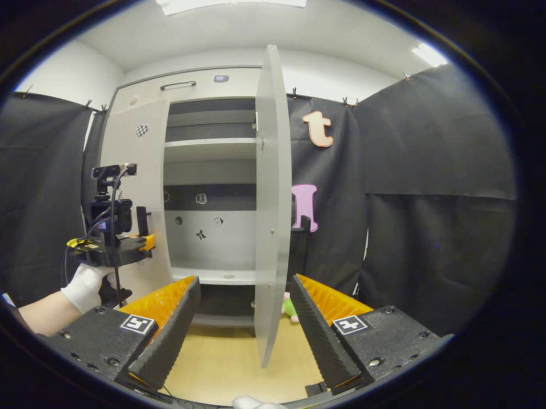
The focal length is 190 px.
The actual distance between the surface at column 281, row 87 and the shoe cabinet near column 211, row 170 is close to 61.8cm.
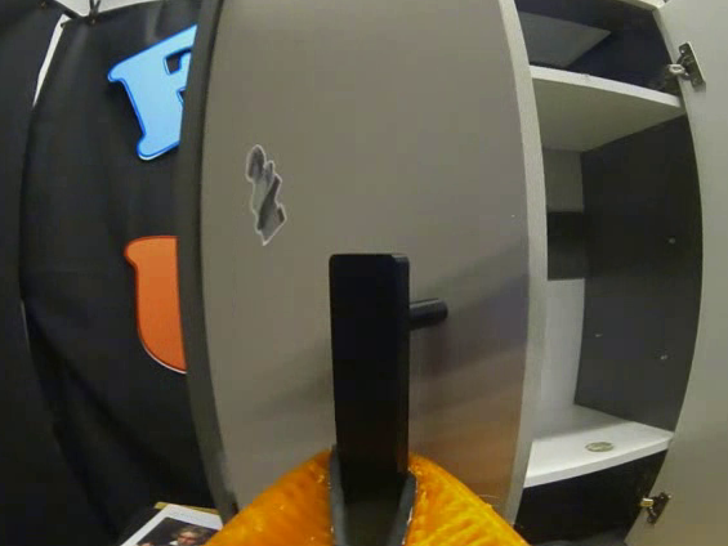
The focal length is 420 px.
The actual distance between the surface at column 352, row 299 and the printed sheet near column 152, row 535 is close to 71.6cm.
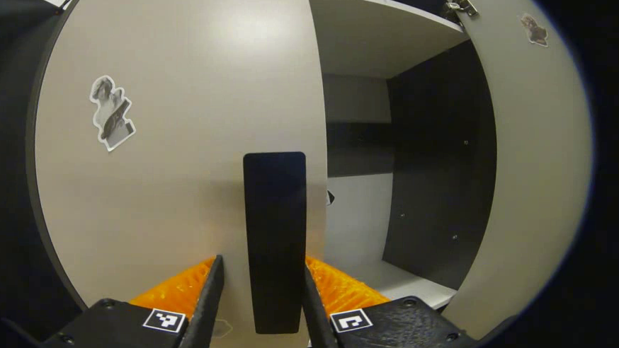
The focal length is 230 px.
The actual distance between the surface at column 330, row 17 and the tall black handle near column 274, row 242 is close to 26.5cm.
